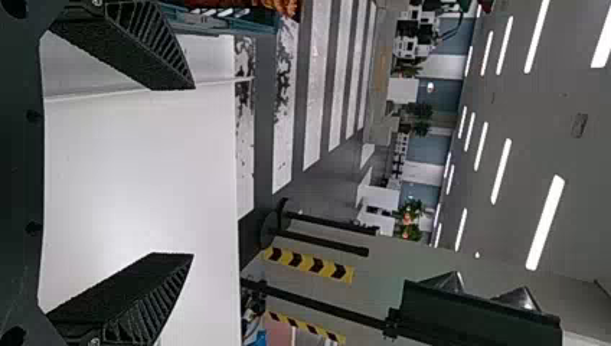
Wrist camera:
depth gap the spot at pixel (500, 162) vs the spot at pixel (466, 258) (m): 3.12
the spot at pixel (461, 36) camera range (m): 13.23
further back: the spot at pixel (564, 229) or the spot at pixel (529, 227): spot at pixel (529, 227)
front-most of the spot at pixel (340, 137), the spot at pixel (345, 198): spot at pixel (340, 137)
